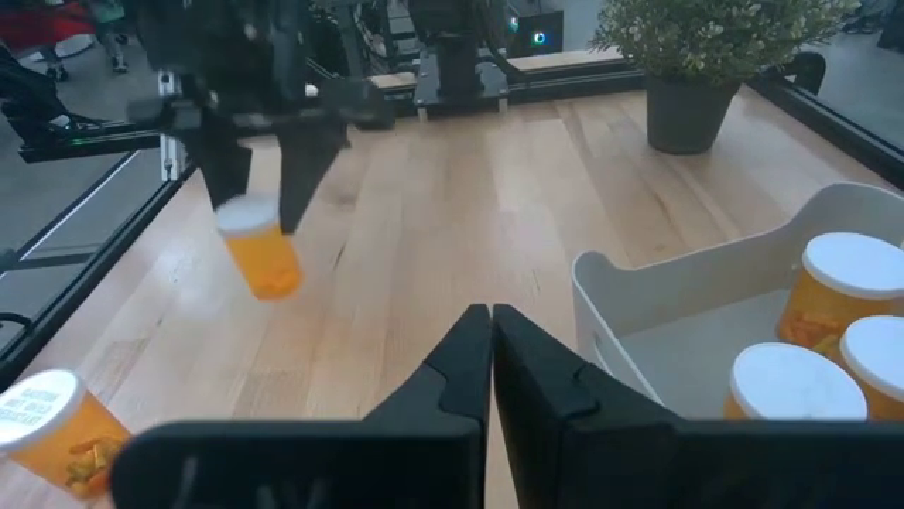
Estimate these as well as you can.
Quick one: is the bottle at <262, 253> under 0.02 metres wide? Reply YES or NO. NO
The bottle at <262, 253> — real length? ~0.08 metres
